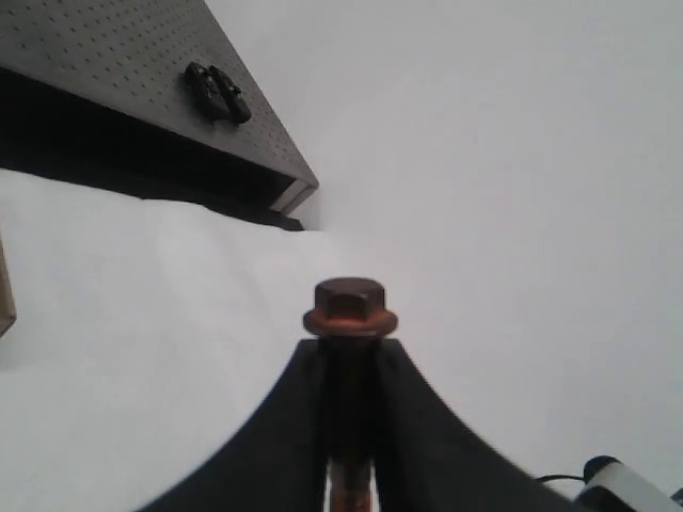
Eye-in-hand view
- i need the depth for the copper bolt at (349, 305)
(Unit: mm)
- It's roughly 108mm from the lens.
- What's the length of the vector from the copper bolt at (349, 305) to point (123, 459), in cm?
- 32.9cm
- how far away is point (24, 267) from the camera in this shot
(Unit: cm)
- Its depth is about 40.6cm.
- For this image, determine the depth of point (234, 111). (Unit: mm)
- 770mm.
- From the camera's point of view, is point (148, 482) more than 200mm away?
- yes
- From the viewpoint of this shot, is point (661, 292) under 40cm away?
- no
